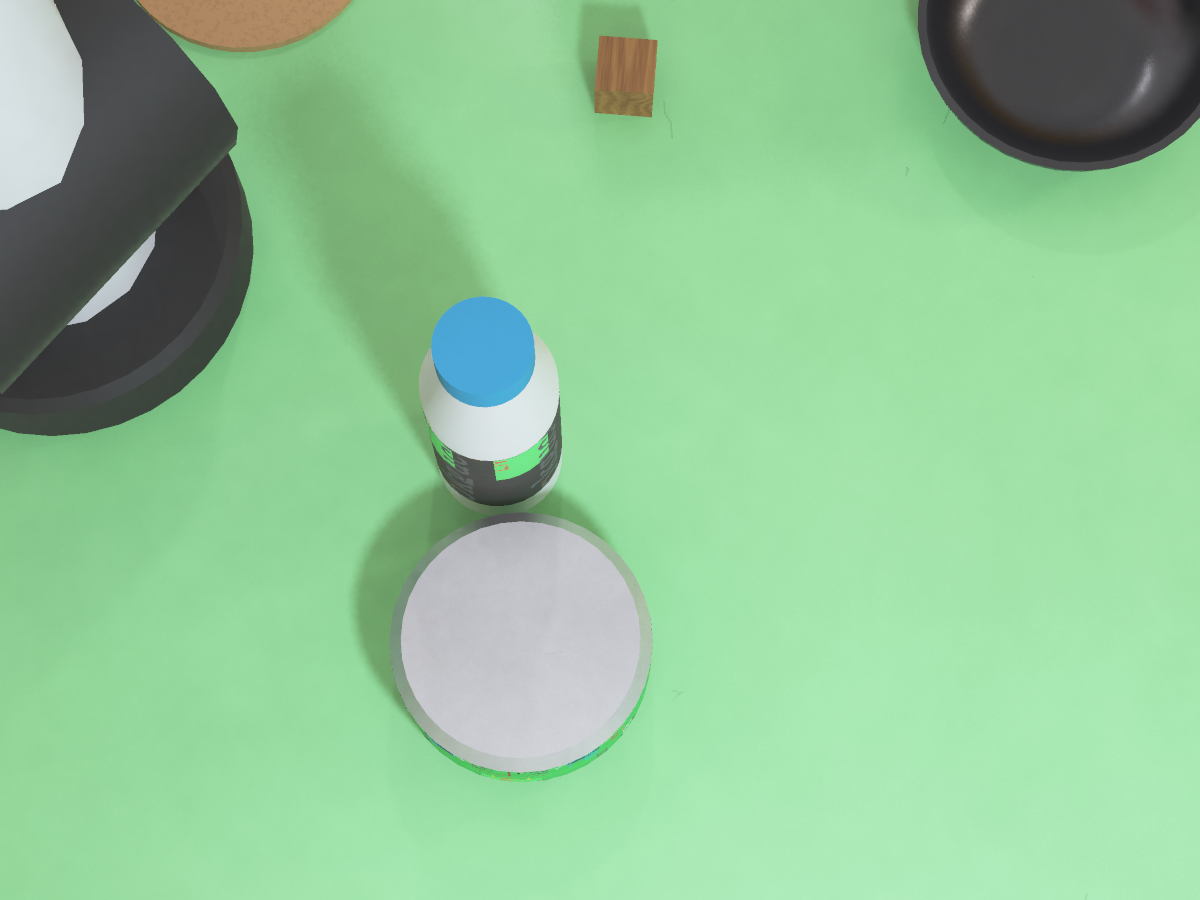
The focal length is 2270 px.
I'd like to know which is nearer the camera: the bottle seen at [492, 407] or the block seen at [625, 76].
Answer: the bottle
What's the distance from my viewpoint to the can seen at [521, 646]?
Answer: about 0.729 m
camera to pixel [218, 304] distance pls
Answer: about 0.763 m
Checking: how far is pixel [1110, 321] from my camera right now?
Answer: about 0.795 m
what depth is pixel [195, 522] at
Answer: about 0.775 m
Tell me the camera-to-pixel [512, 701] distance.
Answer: about 0.724 m
